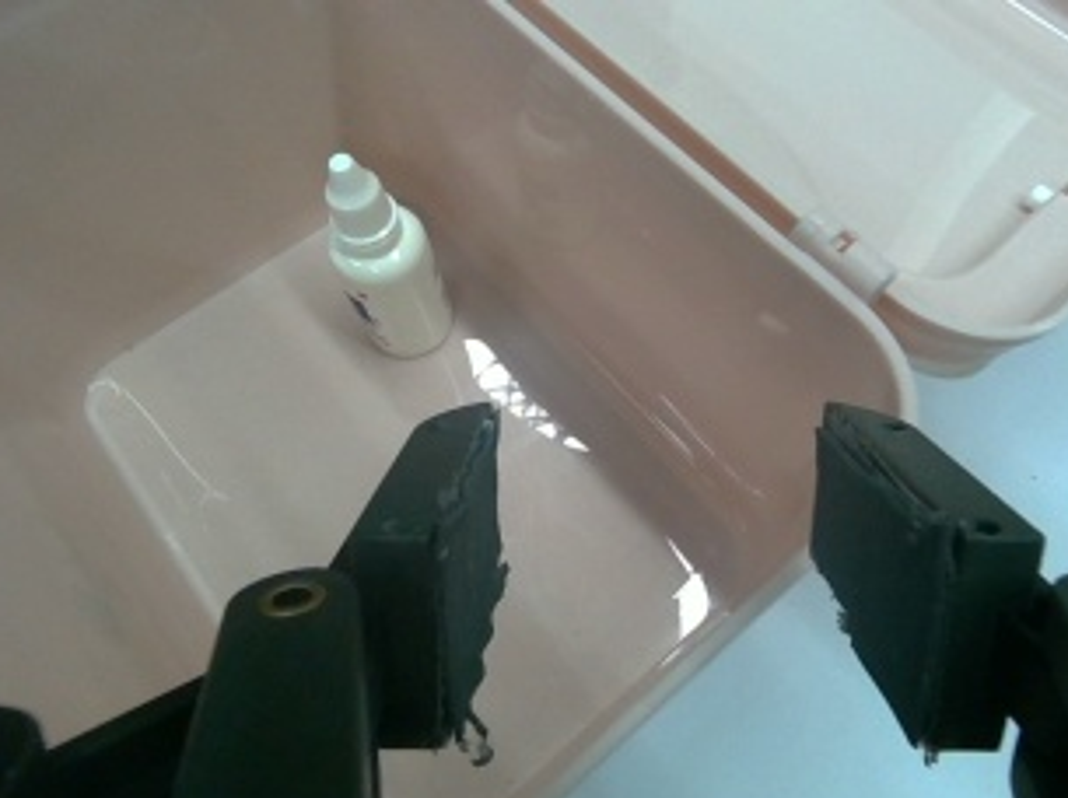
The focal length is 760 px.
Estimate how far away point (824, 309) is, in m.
0.146
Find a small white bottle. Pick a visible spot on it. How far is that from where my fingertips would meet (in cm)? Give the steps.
Where the fingertips would meet: pixel (654, 463), depth ~ 11.2 cm
Small white bottle: pixel (386, 264), depth ~ 22.7 cm
Forward = object depth - fingertip depth = 22.7 - 11.2 = 11.5 cm
Right of the fingertips ~ -7.0 cm
Down from the fingertips ~ -5.3 cm
Distance = sqrt(forward**2 + right**2 + down**2) = sqrt(11.5**2 + (-7.0)**2 + (-5.3)**2) = 14.5 cm
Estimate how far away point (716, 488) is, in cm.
24.6
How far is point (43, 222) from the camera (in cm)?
22.0
